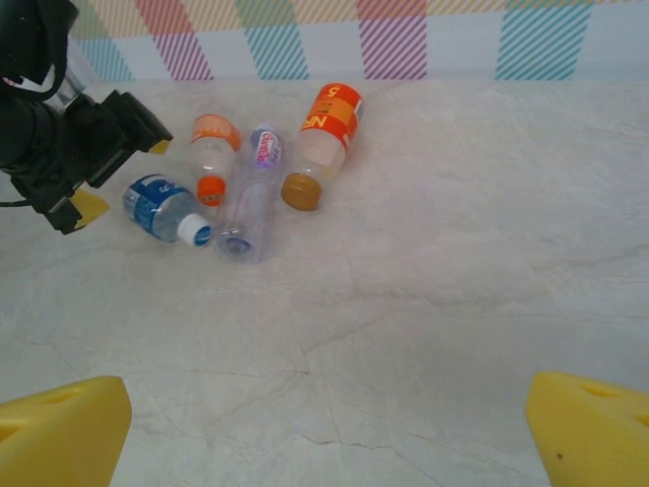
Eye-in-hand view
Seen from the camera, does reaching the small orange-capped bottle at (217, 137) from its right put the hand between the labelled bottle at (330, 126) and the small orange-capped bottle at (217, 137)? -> Yes
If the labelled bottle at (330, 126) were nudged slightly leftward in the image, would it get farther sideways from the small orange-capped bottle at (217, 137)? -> No
